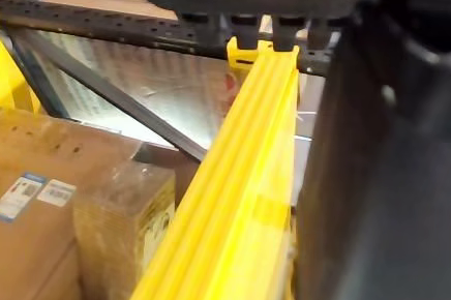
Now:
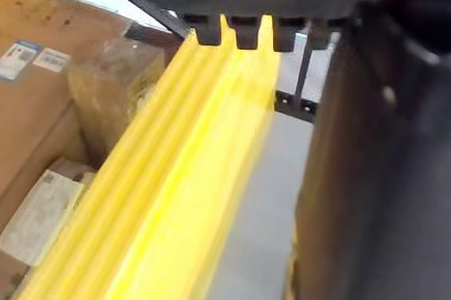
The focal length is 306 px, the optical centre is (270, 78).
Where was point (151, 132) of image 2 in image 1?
[170, 285]
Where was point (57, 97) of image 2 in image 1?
[58, 237]
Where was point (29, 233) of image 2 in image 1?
out of view
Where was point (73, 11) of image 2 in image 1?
[83, 137]
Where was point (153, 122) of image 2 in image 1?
[172, 271]
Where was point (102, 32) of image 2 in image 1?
[112, 157]
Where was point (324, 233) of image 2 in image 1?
on the gripper
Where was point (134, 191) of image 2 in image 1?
out of view
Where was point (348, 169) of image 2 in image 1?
on the gripper
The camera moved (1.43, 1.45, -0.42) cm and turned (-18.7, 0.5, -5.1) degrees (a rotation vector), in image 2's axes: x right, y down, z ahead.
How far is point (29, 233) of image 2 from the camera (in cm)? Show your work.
Same point in image 1: out of view, so can't triangulate
Depth by eye ~ 34.6 cm
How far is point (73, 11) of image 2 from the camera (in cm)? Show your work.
Same point in image 1: (83, 137)
Lens distortion: small
With the camera's turn undone = (83, 137) rotated by (18.7, -0.5, 5.1) degrees = (79, 19)
Disparity in y = 19 - 11 = 8 px, too small to triangulate
Depth by eye ~ 47.4 cm
